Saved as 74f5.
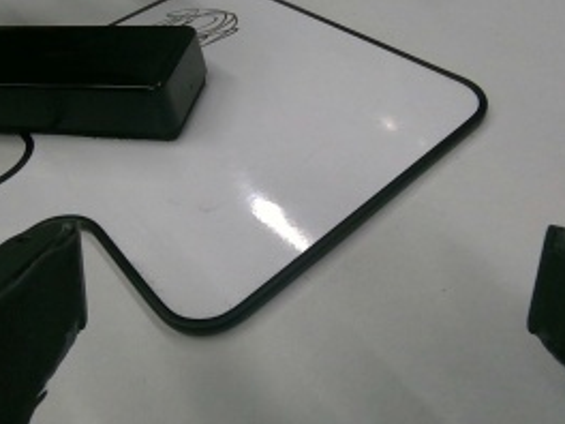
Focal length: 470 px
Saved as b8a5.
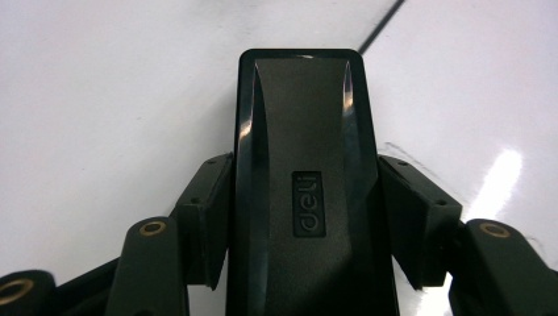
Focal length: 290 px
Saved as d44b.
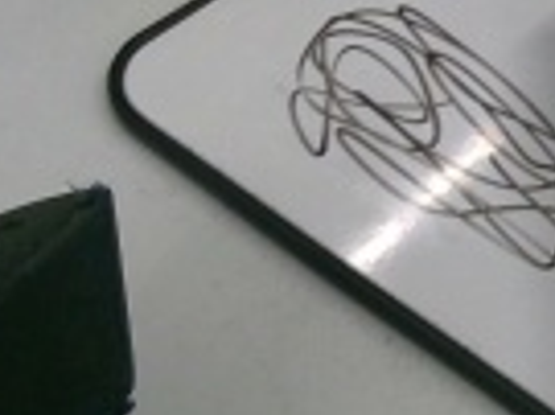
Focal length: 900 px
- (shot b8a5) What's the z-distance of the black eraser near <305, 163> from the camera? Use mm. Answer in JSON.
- {"result_mm": 82}
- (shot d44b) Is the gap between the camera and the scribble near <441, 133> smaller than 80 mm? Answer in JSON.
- {"result": false}
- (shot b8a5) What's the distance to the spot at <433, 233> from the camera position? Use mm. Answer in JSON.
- {"result_mm": 64}
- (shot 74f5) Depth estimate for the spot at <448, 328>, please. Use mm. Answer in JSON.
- {"result_mm": 142}
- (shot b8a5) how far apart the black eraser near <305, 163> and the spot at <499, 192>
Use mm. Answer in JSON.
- {"result_mm": 93}
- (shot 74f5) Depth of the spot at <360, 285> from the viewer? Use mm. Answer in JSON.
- {"result_mm": 153}
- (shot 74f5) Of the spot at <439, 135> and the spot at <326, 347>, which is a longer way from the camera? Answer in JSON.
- {"result": "spot at <439, 135>"}
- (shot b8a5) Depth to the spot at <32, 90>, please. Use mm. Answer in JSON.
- {"result_mm": 157}
